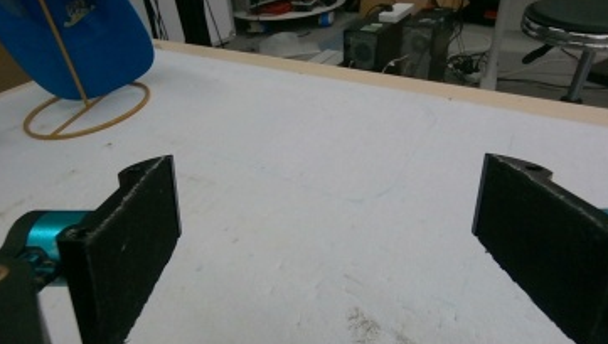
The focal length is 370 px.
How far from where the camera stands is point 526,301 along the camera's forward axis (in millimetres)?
210

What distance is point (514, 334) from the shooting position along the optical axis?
19.6 centimetres

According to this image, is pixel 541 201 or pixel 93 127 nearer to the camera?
pixel 541 201

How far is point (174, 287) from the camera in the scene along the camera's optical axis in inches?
9.24

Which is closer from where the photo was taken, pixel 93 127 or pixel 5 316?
pixel 5 316

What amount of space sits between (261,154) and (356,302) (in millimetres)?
177

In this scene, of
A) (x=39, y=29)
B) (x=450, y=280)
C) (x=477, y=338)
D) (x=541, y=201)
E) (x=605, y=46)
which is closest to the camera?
(x=541, y=201)

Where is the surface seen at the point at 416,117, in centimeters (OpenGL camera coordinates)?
(11.6, 5.7, -38.2)

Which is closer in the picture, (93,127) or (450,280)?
(450,280)

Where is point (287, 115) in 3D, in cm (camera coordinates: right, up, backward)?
(-1.9, 6.3, -40.8)

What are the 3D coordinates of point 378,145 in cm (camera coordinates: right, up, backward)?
(6.9, 2.5, -34.4)

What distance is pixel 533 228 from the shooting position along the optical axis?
8.5cm

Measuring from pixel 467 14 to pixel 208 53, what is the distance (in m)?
2.634

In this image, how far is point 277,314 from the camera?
0.215 meters

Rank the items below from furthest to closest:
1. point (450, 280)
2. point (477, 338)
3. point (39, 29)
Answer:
point (39, 29) → point (450, 280) → point (477, 338)

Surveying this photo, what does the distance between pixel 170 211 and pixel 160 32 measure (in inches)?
58.34

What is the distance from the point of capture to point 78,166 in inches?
14.25

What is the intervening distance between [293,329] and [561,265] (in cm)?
15.8

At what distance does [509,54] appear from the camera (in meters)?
2.113

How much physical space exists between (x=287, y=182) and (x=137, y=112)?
0.255 m

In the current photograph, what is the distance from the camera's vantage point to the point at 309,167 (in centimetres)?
32.6

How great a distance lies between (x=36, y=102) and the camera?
0.510m

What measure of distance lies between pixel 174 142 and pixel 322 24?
290.6cm
